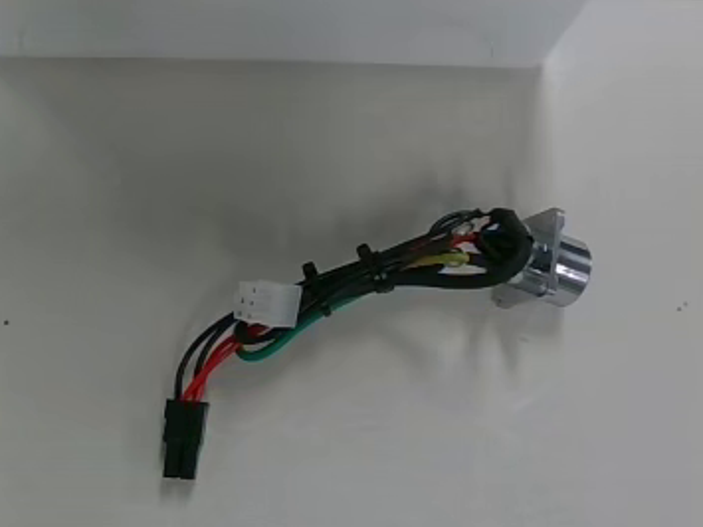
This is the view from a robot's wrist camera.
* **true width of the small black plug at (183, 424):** 0.013 m
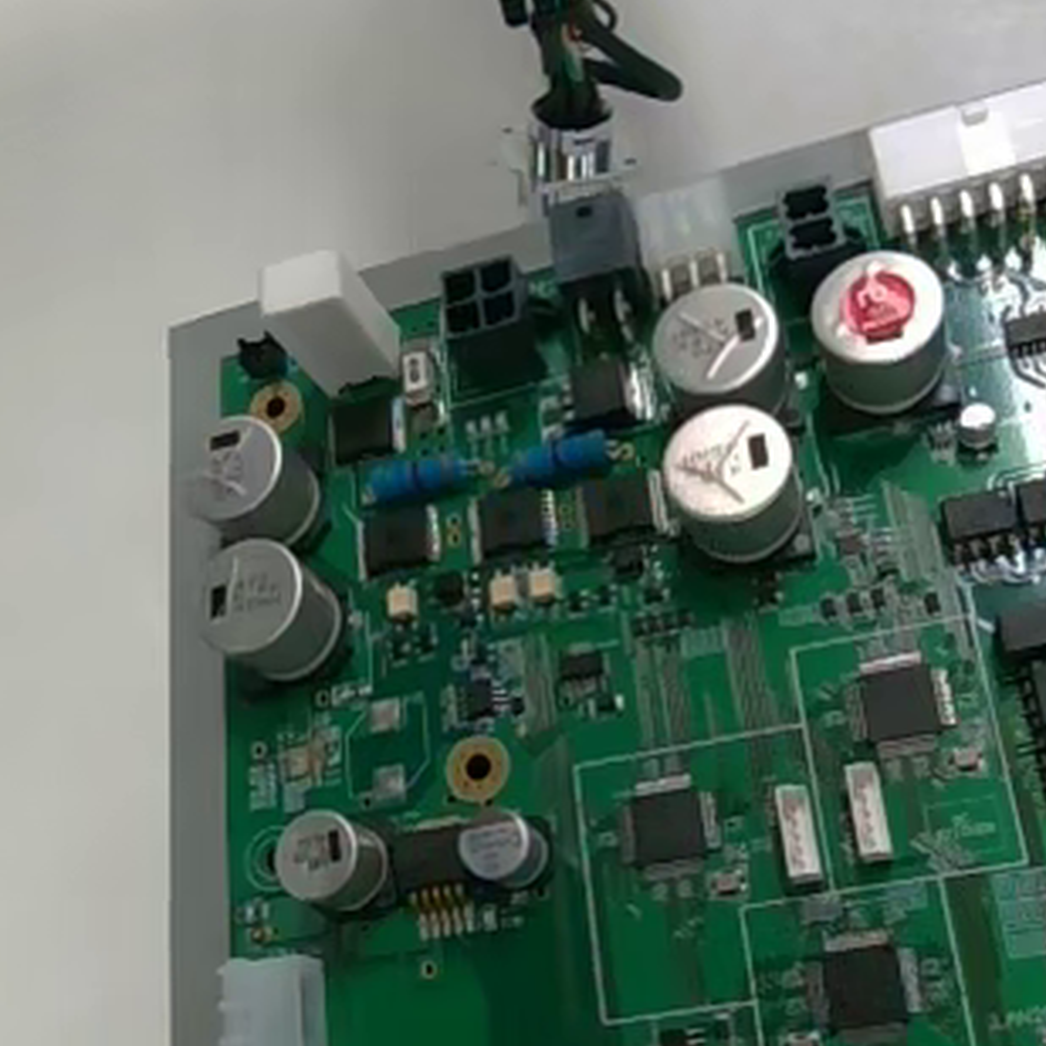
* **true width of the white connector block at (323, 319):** 0.016 m
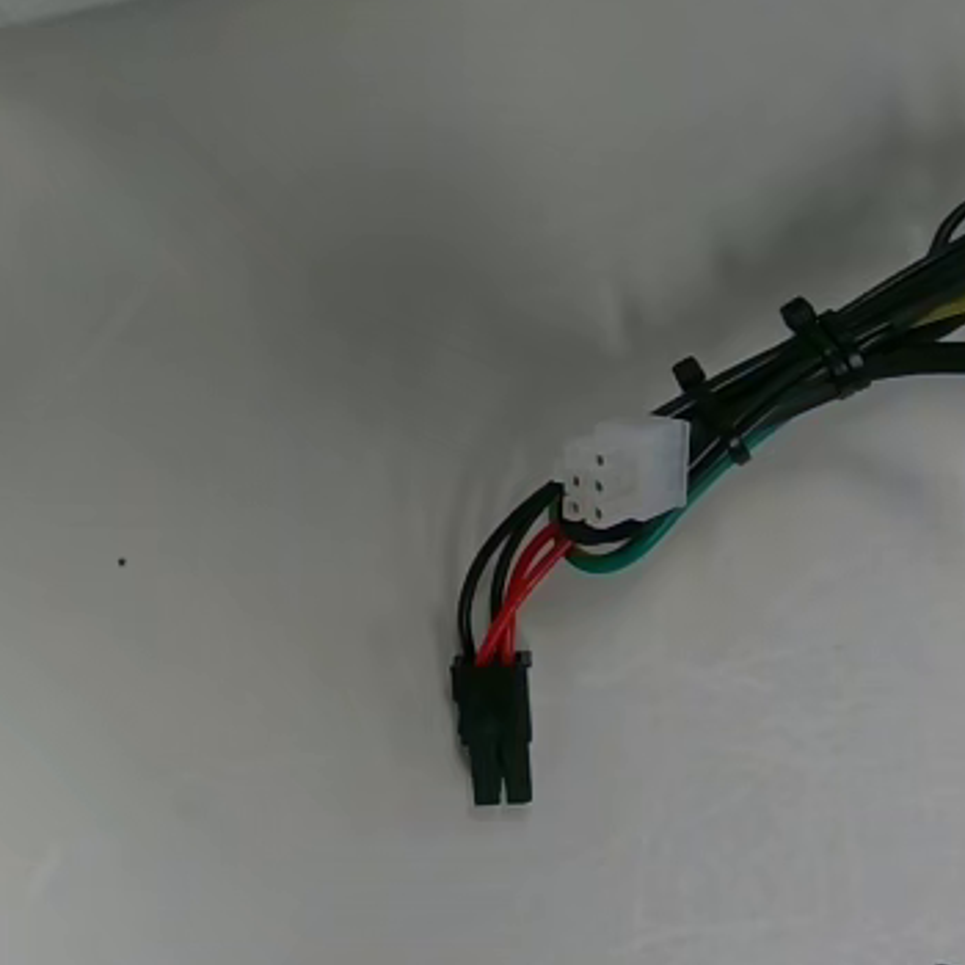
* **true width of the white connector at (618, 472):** 0.015 m
